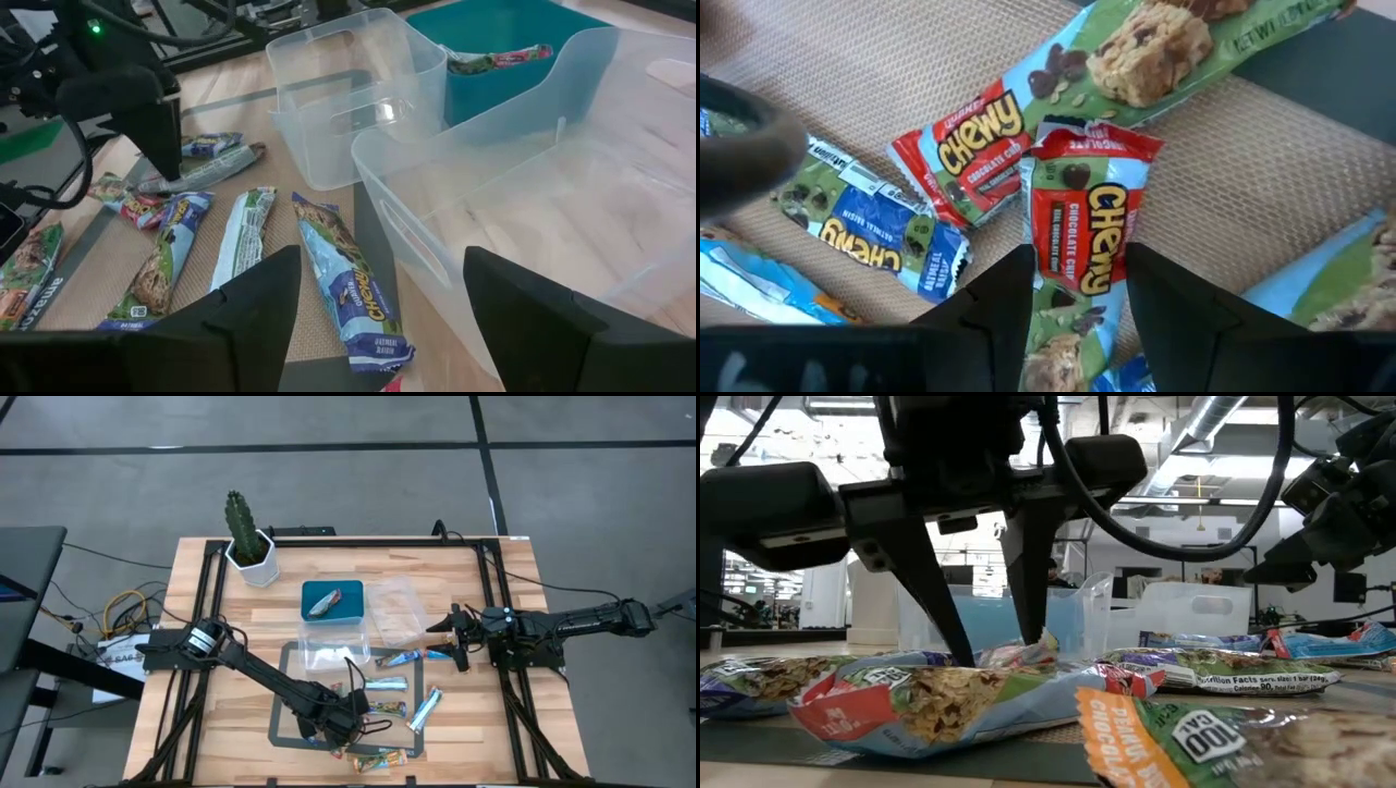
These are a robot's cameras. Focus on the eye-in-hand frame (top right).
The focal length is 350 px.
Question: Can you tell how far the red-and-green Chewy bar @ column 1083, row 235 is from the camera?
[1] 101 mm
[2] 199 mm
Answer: [1]

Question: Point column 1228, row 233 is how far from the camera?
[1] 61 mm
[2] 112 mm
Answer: [2]

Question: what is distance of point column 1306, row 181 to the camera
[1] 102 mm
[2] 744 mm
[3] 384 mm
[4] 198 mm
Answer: [1]

